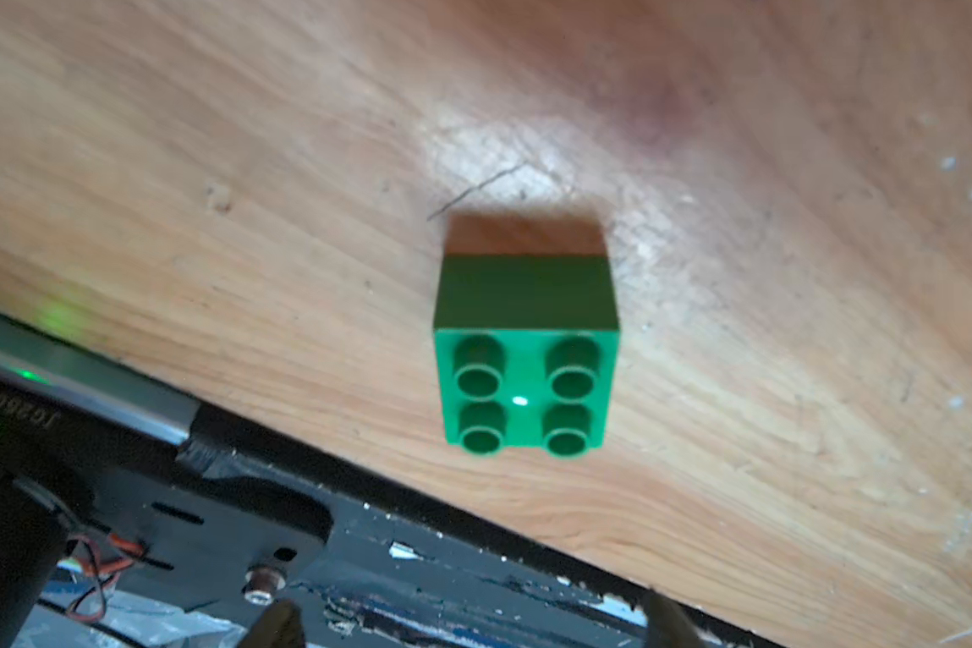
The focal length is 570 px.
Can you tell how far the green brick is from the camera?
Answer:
Approx. 0.098 meters
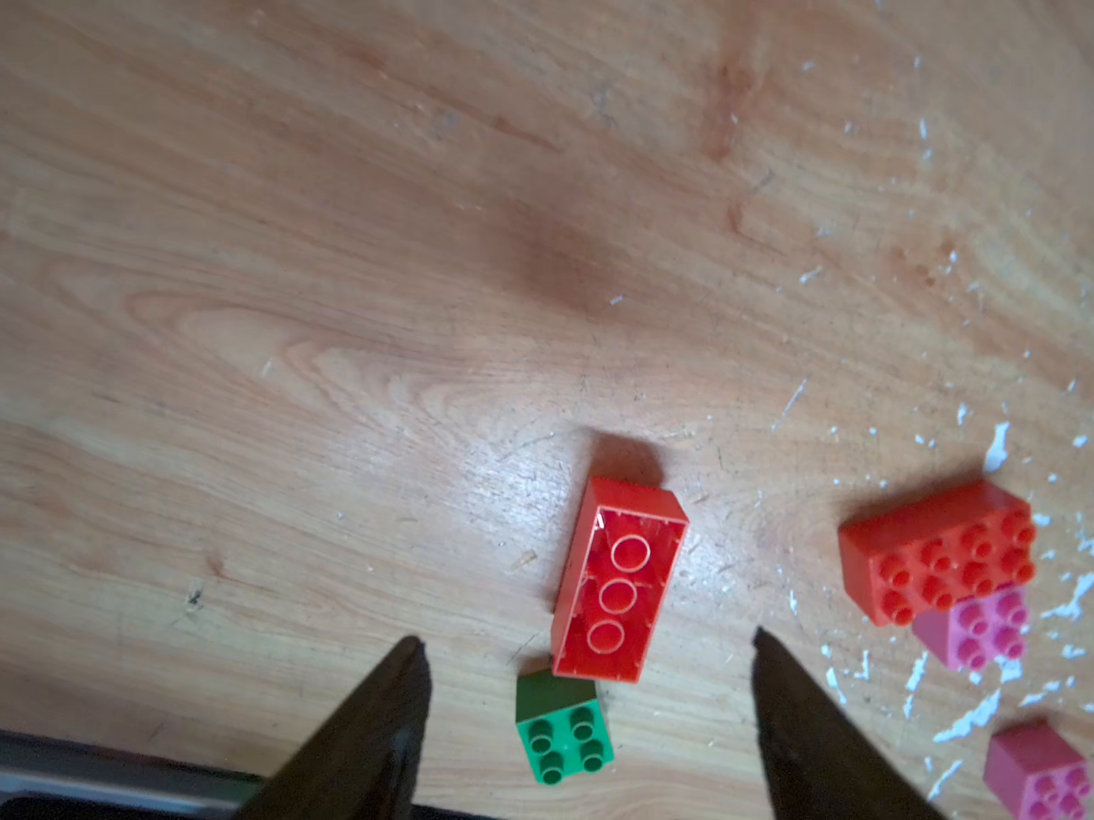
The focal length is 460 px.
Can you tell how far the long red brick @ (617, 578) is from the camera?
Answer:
Approx. 0.152 meters
